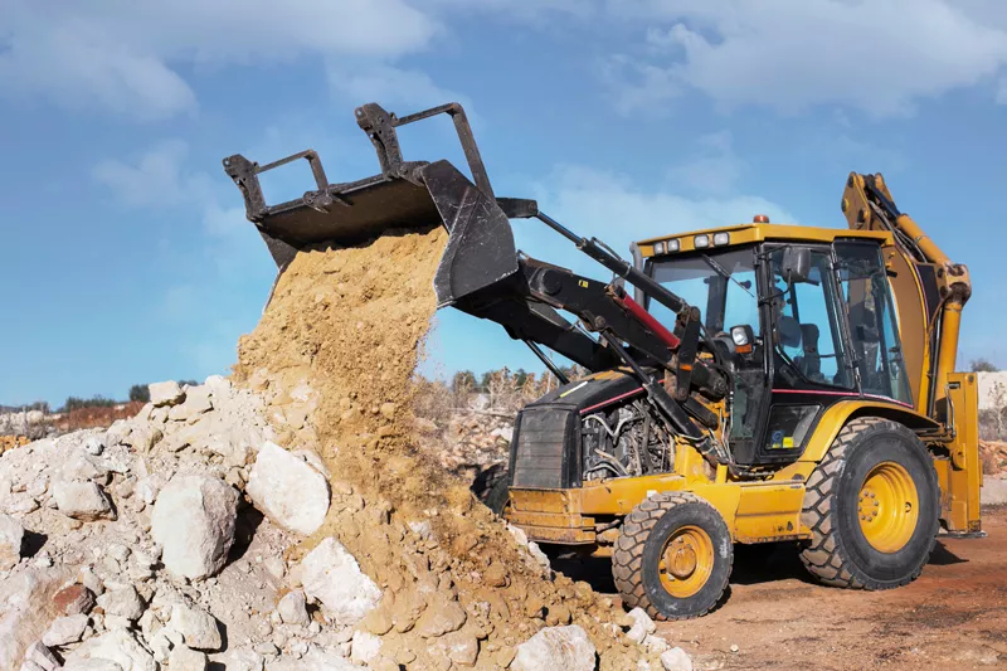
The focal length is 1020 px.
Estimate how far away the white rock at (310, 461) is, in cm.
623.8
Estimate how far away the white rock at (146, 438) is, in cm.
631.2
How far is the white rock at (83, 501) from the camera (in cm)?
558.6
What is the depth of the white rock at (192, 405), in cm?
661.7
